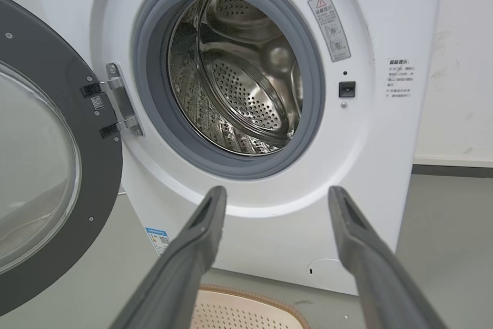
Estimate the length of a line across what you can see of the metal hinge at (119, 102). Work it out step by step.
Actual size ~ 12.1 cm
Edges: (118, 64), (121, 131)
Size in pixels = sqrt((121 - 118)**2 + (131 - 64)**2) = 67 px
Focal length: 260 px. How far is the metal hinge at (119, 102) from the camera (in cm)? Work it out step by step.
Distance = focal length * actual size / size in pixels = 260 * 12.1 / 67 = 47.0 cm
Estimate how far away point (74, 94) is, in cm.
42.7
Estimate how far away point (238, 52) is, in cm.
75.4
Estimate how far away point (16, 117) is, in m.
0.382
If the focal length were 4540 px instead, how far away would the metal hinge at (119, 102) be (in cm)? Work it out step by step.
Distance = focal length * actual size / size in pixels = 4540 * 12.1 / 67 = 819.9 cm
